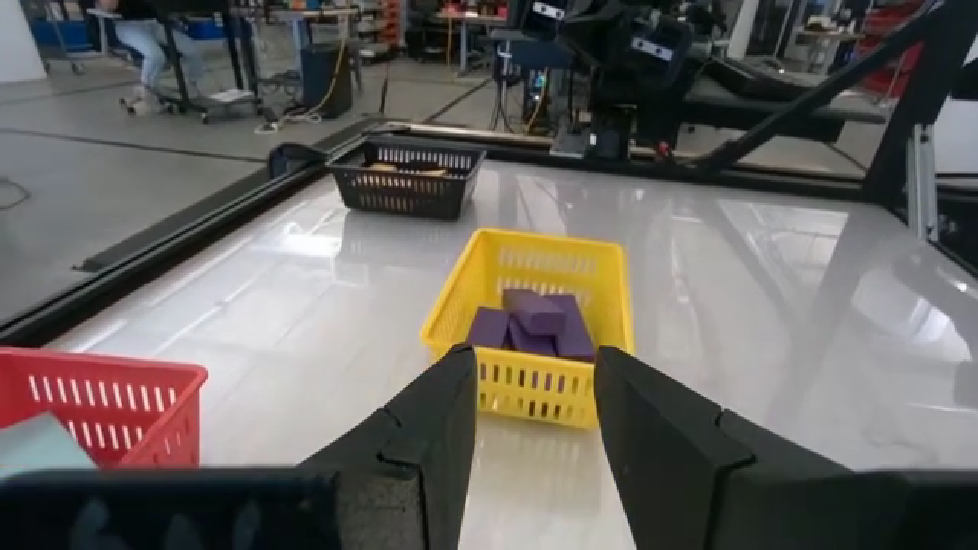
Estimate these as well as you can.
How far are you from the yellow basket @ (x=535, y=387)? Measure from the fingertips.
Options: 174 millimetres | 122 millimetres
174 millimetres

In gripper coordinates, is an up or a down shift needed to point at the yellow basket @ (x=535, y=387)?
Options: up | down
down

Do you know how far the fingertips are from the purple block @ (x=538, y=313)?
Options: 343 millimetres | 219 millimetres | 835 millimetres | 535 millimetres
219 millimetres

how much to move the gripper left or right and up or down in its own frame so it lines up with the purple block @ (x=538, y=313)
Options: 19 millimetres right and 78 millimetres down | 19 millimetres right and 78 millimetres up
19 millimetres right and 78 millimetres down

